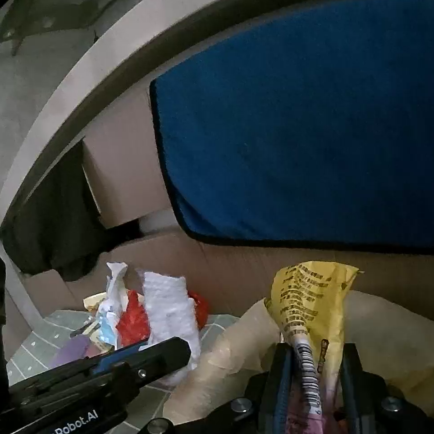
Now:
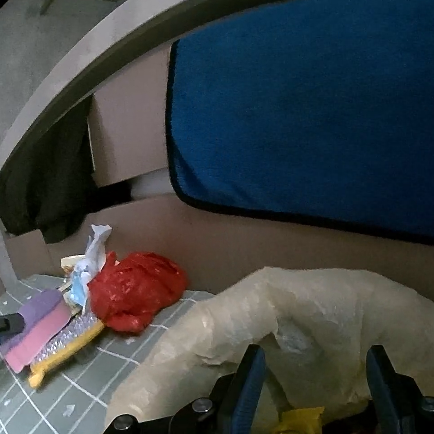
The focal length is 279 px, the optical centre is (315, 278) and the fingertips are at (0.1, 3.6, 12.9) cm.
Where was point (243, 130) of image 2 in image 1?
[240, 166]
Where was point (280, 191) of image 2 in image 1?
[287, 221]
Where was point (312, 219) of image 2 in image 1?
[320, 242]
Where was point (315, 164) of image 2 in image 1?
[317, 192]
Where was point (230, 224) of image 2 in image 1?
[242, 254]
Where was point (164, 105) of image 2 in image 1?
[156, 148]
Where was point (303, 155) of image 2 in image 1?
[304, 184]
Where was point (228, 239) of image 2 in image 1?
[242, 266]
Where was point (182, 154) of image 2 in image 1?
[183, 195]
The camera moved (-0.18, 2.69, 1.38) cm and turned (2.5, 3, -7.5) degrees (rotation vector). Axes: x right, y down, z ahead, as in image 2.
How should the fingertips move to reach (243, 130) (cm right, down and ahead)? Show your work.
Match in image 1: (240, 166)
Lens distortion: too large to triangulate
Depth by eye ≈ 18.6 cm
Right of the camera ≈ -5.5 cm
Down from the camera ≈ -11.2 cm
From the fingertips = (right, down, depth) − fingertips = (-5.5, -11.2, 18.6) − (0.1, 3.6, 12.9) = (-5.6, -14.8, 5.7) cm
Is that point where the fingertips would close? no
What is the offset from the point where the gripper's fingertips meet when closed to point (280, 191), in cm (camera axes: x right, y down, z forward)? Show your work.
Match in image 1: (287, 221)
Lens distortion: small
Corrected for the turn = (287, 221) rotated by (-2.5, -3, 7.5) degrees = (279, 229)
Parallax in y = 229 − 191 = 38 px
Pixels from centre = 229 − 278 = -49 px
Depth = (focal length × move down − pixels from centre × move ahead) / parallax = (279 × 2.69 − (-49) × 1.38) / 38 = (750.51 − (-67.62)) / 38 = 818.13 / 38 = 21.5 cm
Right of the camera ≈ -2.8 cm
Down from the camera ≈ -7.0 cm
From the fingertips = (right, down, depth) − fingertips = (-2.8, -7.0, 21.5) − (0.1, 3.6, 12.9) = (-2.9, -10.6, 8.6) cm
Is that point where the fingertips would close? no
